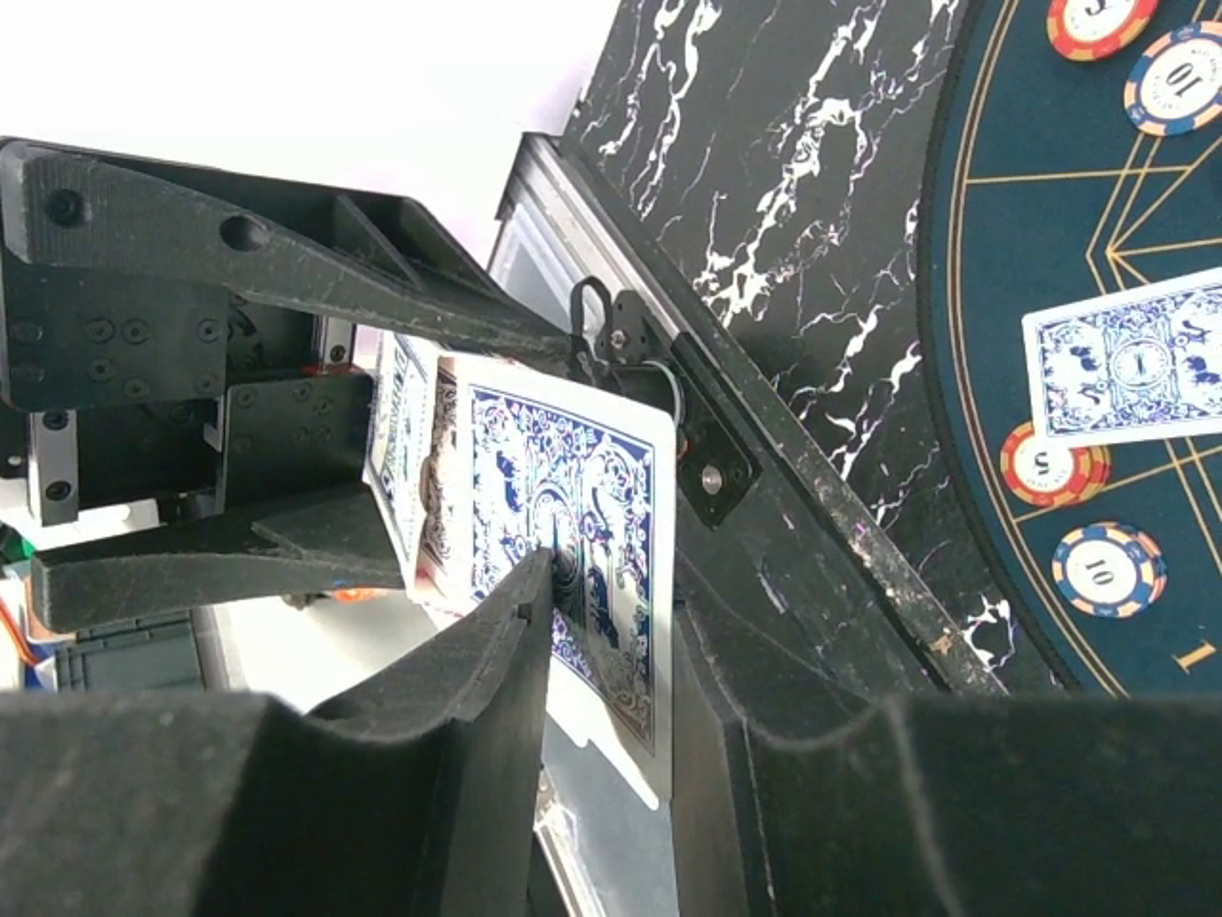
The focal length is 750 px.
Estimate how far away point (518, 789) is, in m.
0.09
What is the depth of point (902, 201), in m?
0.40
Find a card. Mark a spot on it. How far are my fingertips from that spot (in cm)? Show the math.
Where the fingertips would meet: at (604, 565), depth ≈ 14.9 cm
Card: at (1121, 363), depth ≈ 31.6 cm
Ahead = object depth − fingertip depth = 31.6 − 14.9 = 16.7 cm
Right of the fingertips ≈ 21.9 cm
Down from the fingertips ≈ -6.3 cm
Total distance = √(ahead² + right² + down²) = √(16.7² + 21.9² + (-6.3)²) = 28.3 cm
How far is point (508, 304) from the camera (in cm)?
20.1
